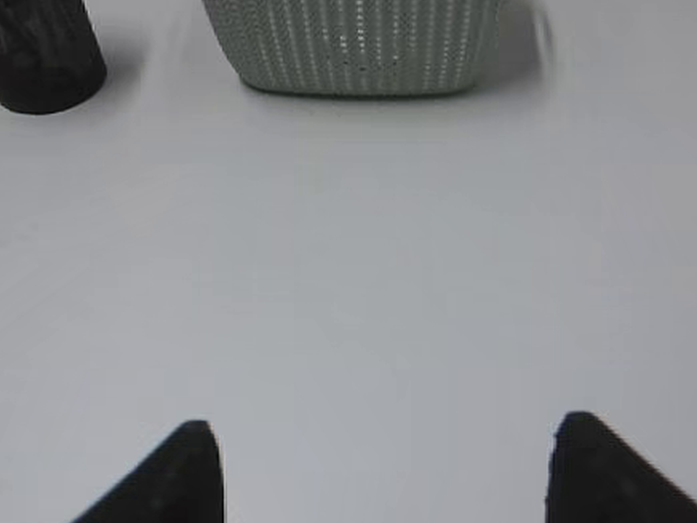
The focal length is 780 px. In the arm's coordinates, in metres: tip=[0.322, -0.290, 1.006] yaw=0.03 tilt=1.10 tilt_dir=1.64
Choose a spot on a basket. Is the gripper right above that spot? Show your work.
Basket: pixel (302, 26)
Where the gripper would land: below the image
Error right in the image ≈ -0.054 m
Error up in the image ≈ 0.365 m
Image right, in the arm's axes = (cos(yaw), sin(yaw)) = (cos(0.03), sin(0.03)) = (1.000, 0.030)
Image up, in the arm's axes = (-sin(yaw), cos(yaw)) = (-0.030, 1.000)
Move = error right * image right + error up * image up = -0.054 * (1.000, 0.030) + 0.365 * (-0.030, 1.000) = (-0.065, 0.363) m
Target = tip + move = (0.322, -0.290) + (-0.065, 0.363) = (0.257, 0.073) m
Distance to move = sqrt((-0.065)^2 + 0.363^2) = 0.369 m
Lined up (within 0.02 m)? 0.369 >= 0.02, so no
